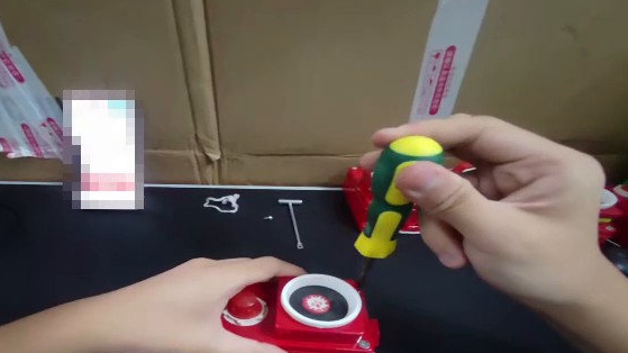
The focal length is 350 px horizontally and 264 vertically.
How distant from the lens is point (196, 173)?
1.561 feet

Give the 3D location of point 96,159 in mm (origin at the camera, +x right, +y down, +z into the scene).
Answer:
(-244, -28, 382)

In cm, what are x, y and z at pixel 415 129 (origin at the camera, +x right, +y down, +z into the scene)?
(4.6, -2.7, 18.9)

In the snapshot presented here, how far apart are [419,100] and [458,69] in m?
0.05

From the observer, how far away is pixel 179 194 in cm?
43.5

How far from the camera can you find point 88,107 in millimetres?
394

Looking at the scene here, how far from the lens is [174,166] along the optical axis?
46.3cm

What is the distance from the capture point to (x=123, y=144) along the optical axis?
413mm

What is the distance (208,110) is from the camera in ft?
1.42

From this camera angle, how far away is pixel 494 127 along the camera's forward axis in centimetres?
18.8

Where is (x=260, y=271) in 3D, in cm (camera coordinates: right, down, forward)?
(-3.5, 8.4, 22.5)

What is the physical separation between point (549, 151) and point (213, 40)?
0.34 metres

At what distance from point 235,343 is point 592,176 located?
0.21 m

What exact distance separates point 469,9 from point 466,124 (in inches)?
10.93

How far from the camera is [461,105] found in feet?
1.50

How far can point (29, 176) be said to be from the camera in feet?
1.49
